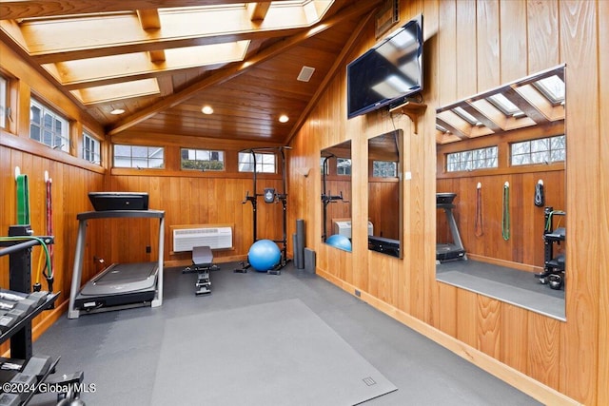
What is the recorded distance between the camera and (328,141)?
4270 mm

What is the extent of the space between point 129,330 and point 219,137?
12.3 ft

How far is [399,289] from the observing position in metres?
2.93

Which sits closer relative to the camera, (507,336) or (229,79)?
(507,336)

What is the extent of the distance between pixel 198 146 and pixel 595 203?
5.43 metres

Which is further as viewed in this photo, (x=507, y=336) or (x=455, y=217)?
(x=455, y=217)

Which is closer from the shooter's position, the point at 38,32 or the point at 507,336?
the point at 507,336

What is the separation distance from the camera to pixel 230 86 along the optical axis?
4.04 meters

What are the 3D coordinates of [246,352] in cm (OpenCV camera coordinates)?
(-48, 123, 230)

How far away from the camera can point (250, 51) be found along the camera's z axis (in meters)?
3.35

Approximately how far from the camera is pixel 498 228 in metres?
2.19

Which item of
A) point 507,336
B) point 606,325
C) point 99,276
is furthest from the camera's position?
point 99,276

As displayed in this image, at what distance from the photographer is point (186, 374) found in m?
2.02

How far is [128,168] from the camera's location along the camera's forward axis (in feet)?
16.0

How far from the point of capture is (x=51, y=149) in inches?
114

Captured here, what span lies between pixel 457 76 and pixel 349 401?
2542mm

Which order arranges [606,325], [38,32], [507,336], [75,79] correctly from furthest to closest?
[75,79] > [38,32] > [507,336] > [606,325]

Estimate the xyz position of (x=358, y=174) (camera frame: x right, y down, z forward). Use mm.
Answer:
(698, -371, 3619)

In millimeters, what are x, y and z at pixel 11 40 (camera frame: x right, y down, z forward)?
(-2227, -1238, 2121)

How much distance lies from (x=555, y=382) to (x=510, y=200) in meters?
1.18

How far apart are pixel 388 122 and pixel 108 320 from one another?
3681 mm

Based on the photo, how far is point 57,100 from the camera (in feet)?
9.87

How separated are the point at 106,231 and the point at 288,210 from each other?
3.26 m
